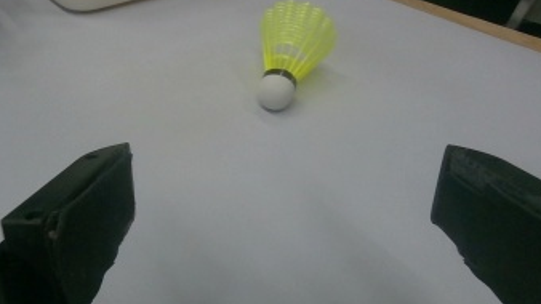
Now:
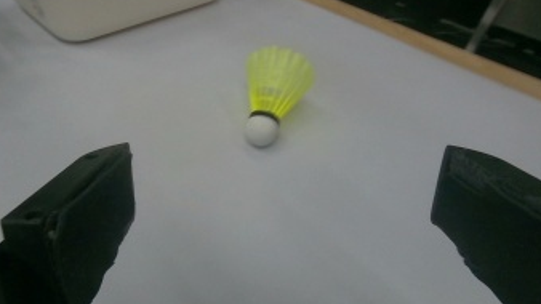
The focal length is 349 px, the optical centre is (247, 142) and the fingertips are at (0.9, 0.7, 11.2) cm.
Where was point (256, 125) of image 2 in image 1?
[270, 85]
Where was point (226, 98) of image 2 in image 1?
[238, 64]
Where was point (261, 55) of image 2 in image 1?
[276, 9]
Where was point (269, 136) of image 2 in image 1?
[284, 98]
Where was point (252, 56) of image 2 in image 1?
[266, 13]
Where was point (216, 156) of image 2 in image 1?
[225, 119]
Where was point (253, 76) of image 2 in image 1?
[268, 33]
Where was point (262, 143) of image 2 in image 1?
[276, 106]
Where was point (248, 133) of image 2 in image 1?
[261, 95]
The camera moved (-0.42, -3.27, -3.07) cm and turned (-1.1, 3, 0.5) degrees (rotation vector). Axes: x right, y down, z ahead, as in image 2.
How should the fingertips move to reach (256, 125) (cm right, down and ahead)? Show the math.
Same point in image 1: (270, 85)
Lens distortion: small
Corrected for the turn = (270, 85) rotated by (1.1, -3, -0.5) degrees = (251, 78)
Disparity in y = 78 − 125 = -47 px
Pixels from centre = 78 − 142 = -64 px
Depth = (focal length × move down − pixels from centre × move ahead) / disparity = (349 × (-3.27) − (-64) × (-3.07)) / (-47) = (-1141.23 − 196.48) / (-47) = -1337.71 / (-47) = 28.5 cm
Right of the camera = (x − centre x) × depth / focal length = (256 − 247) × 28.5 / 349 = 0.7 cm
Down from the camera = (y − centre y) × depth / focal length = (125 − 142) × 28.5 / 349 = -1.4 cm
Offset = (right, down, depth) − fingertips = (0.7, -1.4, 28.5) − (0.9, 0.7, 11.2) = (-0.2, -2.1, 17.3) cm
Between the fingers? no
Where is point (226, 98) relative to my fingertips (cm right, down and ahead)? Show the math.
Same point in image 1: (238, 64)
Lens distortion: small
Corrected for the turn = (238, 64) rotated by (1.1, -3, -0.5) degrees = (219, 57)
Disparity in y = 57 − 98 = -41 px
Pixels from centre = 57 − 142 = -85 px
Depth = (focal length × move down − pixels from centre × move ahead) / disparity = (349 × (-3.27) − (-85) × (-3.07)) / (-41) = (-1141.23 − 260.95) / (-41) = -1402.18 / (-41) = 34.2 cm
Right of the camera = (x − centre x) × depth / focal length = (226 − 247) × 34.2 / 349 = -2.1 cm
Down from the camera = (y − centre y) × depth / focal length = (98 − 142) × 34.2 / 349 = -4.3 cm
Offset = (right, down, depth) − fingertips = (-2.1, -4.3, 34.2) − (0.9, 0.7, 11.2) = (-3.0, -5.0, 23.0) cm
Between the fingers? no
